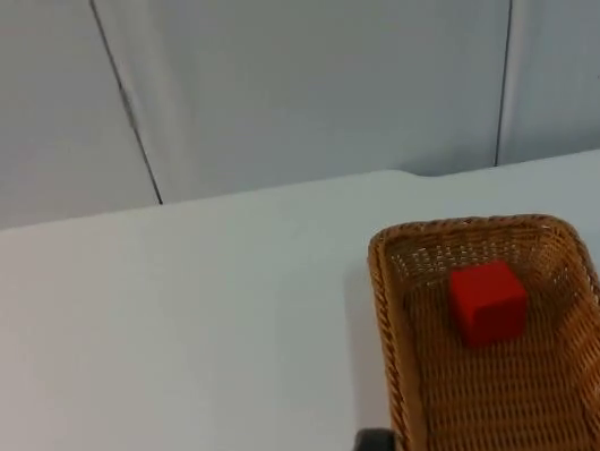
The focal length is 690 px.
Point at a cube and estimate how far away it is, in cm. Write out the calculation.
Position in the image: (489, 300)
Opposite edges: (450, 311), (527, 295)
Span in pixels = √((527 - 450)² + (311 - 295)²) = 79 px
True span ≈ 6.9 cm
Distance = focal length · true span / span in pixels = 690 · 6.9 / 79 = 60.3 cm
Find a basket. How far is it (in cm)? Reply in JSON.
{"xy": [385, 330], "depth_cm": 54.9}
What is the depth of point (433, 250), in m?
0.645
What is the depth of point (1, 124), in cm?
68.4
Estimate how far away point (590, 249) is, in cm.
70.2
